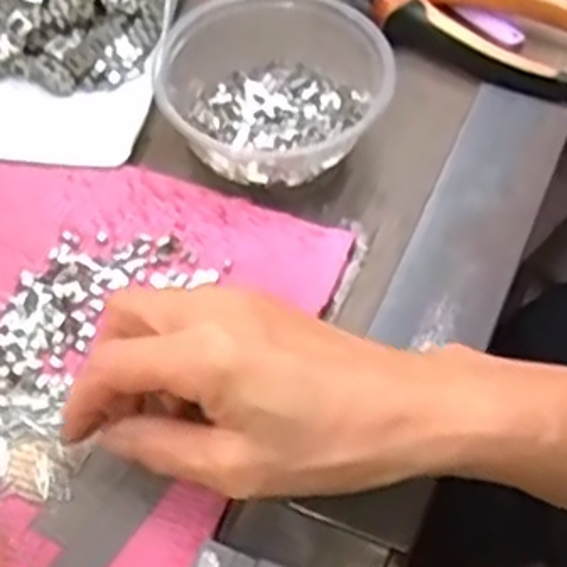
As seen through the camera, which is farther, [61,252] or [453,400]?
[61,252]

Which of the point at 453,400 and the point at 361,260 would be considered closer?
the point at 453,400

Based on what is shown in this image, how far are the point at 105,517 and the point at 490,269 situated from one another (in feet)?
0.662

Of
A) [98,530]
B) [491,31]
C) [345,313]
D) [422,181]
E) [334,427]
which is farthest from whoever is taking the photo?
[491,31]

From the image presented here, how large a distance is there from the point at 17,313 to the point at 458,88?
9.86 inches

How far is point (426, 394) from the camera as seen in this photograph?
0.324m

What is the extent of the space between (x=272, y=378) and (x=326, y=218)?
15.5 centimetres

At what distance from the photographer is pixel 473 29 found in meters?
0.515

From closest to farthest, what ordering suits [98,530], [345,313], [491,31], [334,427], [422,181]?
[334,427] → [98,530] → [345,313] → [422,181] → [491,31]

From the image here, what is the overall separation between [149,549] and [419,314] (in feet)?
0.498

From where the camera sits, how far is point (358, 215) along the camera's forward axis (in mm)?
458

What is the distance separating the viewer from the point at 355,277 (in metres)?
0.436

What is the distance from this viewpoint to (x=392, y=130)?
1.629ft

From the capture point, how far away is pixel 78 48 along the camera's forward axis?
49.0 centimetres

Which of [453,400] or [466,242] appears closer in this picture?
[453,400]

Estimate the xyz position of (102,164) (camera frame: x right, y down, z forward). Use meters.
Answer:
(-0.086, -0.057, 0.462)

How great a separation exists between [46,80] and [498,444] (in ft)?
0.974

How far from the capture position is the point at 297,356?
0.321 metres

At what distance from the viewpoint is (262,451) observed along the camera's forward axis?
31.8cm

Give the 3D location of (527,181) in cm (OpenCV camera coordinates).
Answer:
(11.6, -4.9, 46.3)

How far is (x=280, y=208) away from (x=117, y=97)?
0.106 meters

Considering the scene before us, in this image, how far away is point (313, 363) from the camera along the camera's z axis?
322mm

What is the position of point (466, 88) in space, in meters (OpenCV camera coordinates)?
(0.094, -0.100, 0.501)
